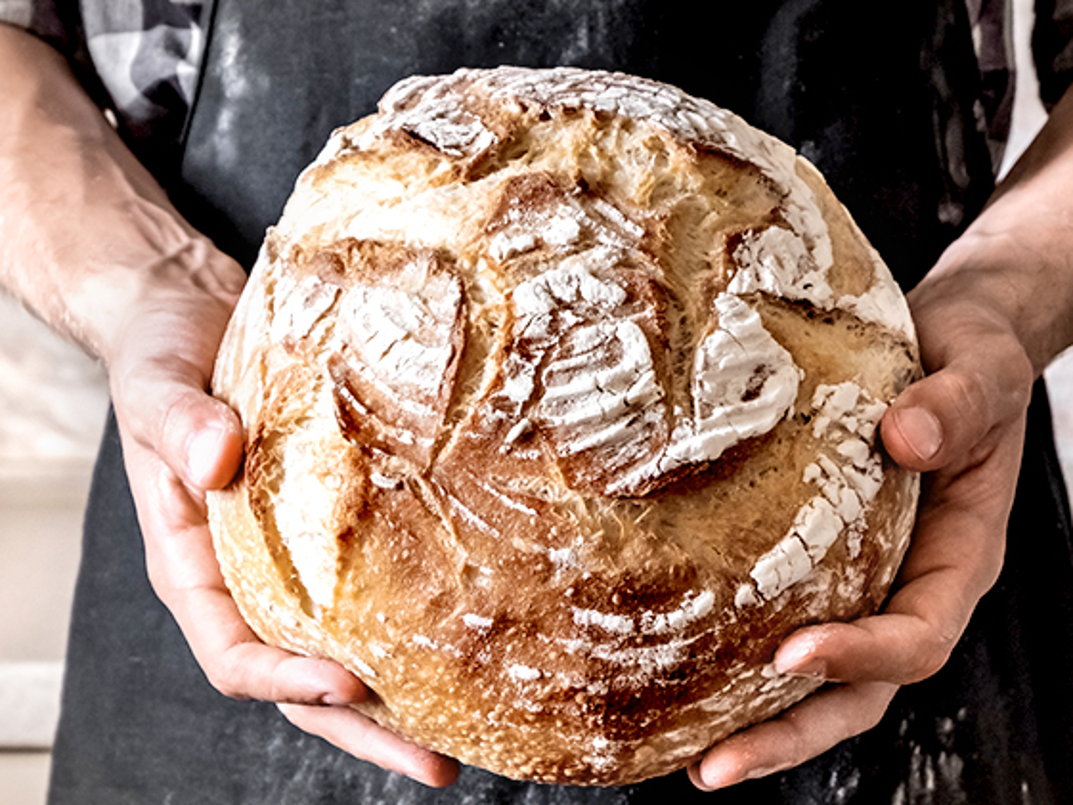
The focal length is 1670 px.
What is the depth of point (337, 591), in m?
0.574
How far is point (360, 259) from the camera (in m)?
0.593
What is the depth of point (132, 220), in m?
0.719
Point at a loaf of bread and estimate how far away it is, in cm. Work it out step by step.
Position in the image: (561, 419)
Opposite edges: (538, 75), (590, 781)
Size in pixels = √((590 − 538)² + (781 − 75)²) = 708 px
Physical size ≈ 24.5 cm
Depth = focal length × physical size ÷ size in pixels = 1670 × 24.5 ÷ 708 = 57.8 cm
